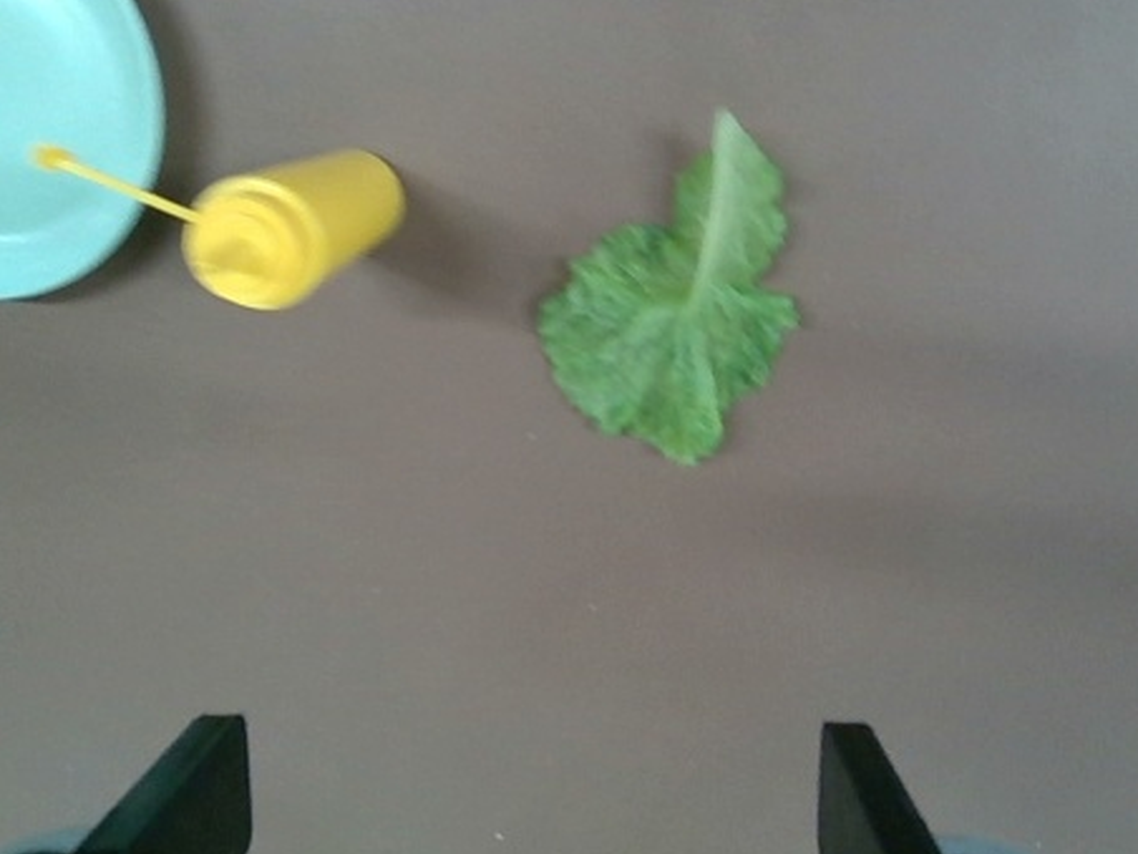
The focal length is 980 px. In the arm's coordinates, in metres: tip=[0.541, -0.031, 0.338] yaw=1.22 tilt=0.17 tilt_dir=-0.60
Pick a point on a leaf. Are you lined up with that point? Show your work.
Leaf: pixel (660, 328)
Going straight down, the gripper lands at: (607, 322)
Gap right in the picture ≈ 0.026 m
Gap up in the picture ≈ -0.002 m
Picture right, in the arm's axes = (cos(yaw), sin(yaw)) = (cos(1.22), sin(1.22)) = (0.344, 0.939)
Picture up, in the arm's axes = (-sin(yaw), cos(yaw)) = (-0.939, 0.344)
Move = gap right * picture right + gap up * picture up = 0.026 * (0.344, 0.939) + (-0.002) * (-0.939, 0.344) = (0.011, 0.024) m
Target = tip + move = (0.541, -0.031) + (0.011, 0.024) = (0.552, -0.007) m
Distance to move = sqrt(0.011^2 + 0.024^2) = 0.026 m
Lined up (within 0.02 m)? 0.026 >= 0.02, so no
